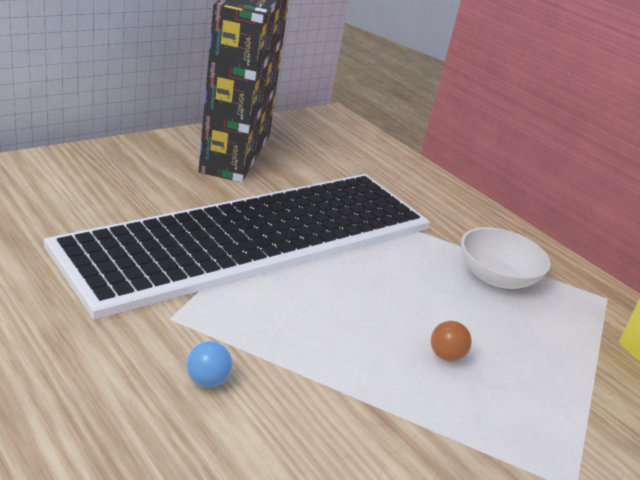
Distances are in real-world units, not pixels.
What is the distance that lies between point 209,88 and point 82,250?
10.51 inches

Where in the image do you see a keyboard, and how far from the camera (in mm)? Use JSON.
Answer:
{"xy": [226, 242], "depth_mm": 824}

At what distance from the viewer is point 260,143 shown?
1045 mm

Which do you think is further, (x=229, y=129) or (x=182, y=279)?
(x=229, y=129)

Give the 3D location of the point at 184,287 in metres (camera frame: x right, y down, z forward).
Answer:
(-0.134, 0.047, 0.754)

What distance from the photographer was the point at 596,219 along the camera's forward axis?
48.08 inches

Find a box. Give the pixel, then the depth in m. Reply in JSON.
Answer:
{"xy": [240, 84], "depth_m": 0.909}

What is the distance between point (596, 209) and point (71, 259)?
83.3cm

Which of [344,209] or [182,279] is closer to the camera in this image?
[182,279]

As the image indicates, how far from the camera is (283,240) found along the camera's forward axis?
0.85m

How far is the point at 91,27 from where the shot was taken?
96.7cm

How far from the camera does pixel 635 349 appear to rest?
0.80 meters

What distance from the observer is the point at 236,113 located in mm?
929

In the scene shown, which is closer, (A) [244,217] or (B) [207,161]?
(A) [244,217]

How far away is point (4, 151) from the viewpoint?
98.1 cm

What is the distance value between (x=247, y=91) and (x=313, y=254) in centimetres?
22.0

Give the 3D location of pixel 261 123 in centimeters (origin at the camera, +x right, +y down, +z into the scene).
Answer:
(-7.8, -15.6, 101.6)

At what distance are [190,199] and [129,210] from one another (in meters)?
0.08

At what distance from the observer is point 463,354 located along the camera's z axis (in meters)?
0.72
